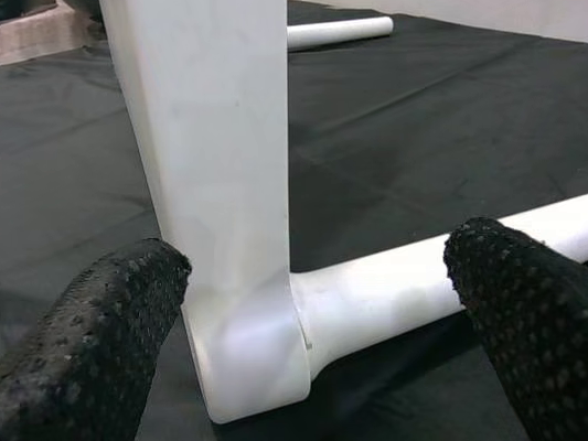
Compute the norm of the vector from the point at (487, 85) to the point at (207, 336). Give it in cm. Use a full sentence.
The estimated distance from the point at (207, 336) to the point at (487, 85) is 43.7 centimeters.
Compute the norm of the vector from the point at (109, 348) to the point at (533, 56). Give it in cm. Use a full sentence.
The estimated distance from the point at (533, 56) to the point at (109, 348) is 61.3 centimeters.
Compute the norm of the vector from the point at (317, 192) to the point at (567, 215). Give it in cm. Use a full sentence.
The estimated distance from the point at (567, 215) to the point at (317, 192) is 15.6 centimeters.
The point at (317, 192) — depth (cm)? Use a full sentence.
The camera sees the point at (317, 192) at a depth of 31.6 centimeters.
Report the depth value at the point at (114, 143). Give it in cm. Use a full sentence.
In this image, the depth of the point at (114, 143) is roughly 41.5 centimeters.
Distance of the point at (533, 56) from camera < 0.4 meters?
No
